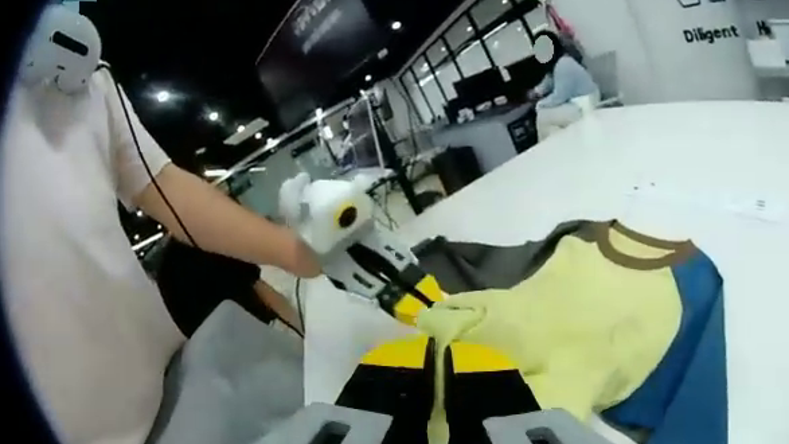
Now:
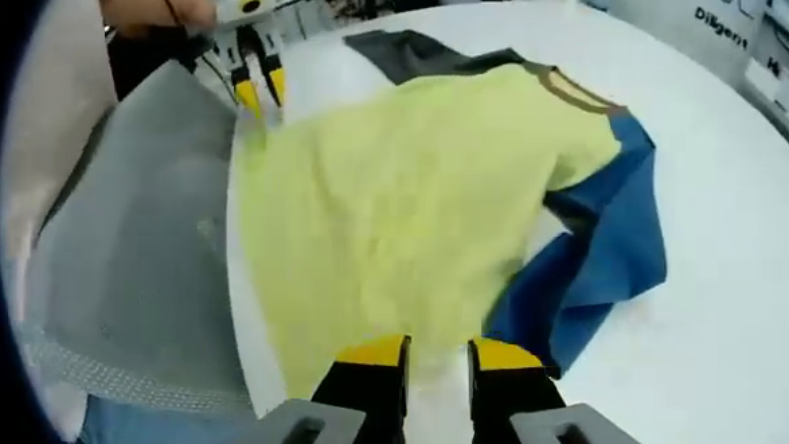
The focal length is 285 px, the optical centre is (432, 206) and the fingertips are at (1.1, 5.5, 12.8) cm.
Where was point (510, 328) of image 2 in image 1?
out of view
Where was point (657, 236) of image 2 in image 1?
[721, 413]
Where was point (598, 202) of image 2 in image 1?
[658, 410]
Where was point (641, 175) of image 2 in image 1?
[710, 336]
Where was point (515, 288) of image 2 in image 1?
out of view
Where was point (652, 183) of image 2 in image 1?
[724, 339]
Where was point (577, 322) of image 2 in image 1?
out of view
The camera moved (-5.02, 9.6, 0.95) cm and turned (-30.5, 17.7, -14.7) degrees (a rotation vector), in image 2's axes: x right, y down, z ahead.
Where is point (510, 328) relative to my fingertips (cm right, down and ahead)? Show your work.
Match in image 1: out of view, so can't triangulate
Estimated depth ~ 14.6 cm
Right of the camera ~ 4.4 cm
Down from the camera ~ 6.9 cm
From the fingertips = (right, down, depth) - fingertips = (4.4, 6.9, 14.6) - (1.1, 5.5, 12.8) = (3.3, 1.4, 1.8) cm
Between the fingers? no
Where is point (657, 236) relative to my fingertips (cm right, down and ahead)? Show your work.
Match in image 1: (721, 413)
Lens distortion: too large to triangulate
Estimated depth ~ 15.7 cm
Right of the camera ~ 16.2 cm
Down from the camera ~ 2.1 cm
From the fingertips = (right, down, depth) - fingertips = (16.2, 2.1, 15.7) - (1.1, 5.5, 12.8) = (15.1, -3.4, 2.9) cm
Between the fingers? no
